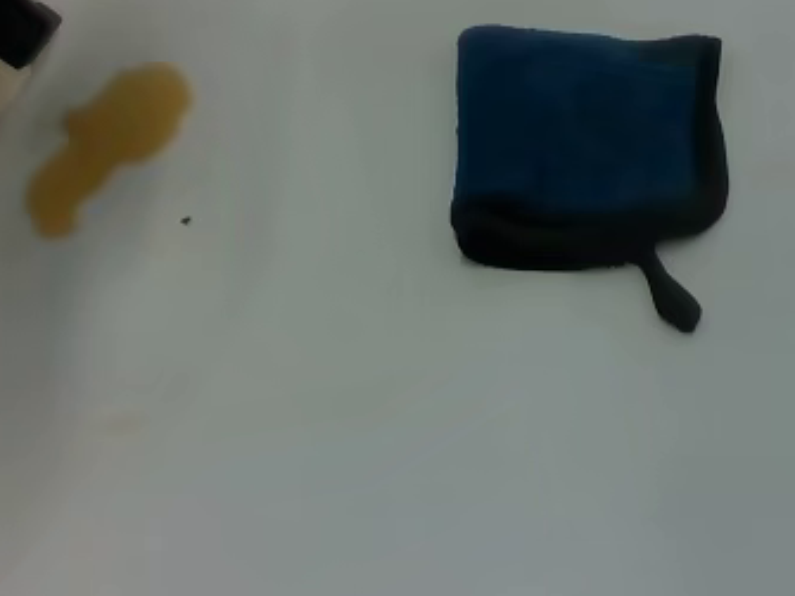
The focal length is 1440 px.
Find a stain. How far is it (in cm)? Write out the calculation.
Pixel: (131, 119)
Endpoints: (29, 209), (180, 74)
Apparent span = sqrt((180 - 29)^2 + (209 - 74)^2) = 203 px
Physical span ≈ 8.9 cm
Depth = focal length * physical span / apparent span = 1440 * 8.9 / 203 = 63.1 cm
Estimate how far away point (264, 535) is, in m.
0.517
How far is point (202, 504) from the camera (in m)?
0.525
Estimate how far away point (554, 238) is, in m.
0.568
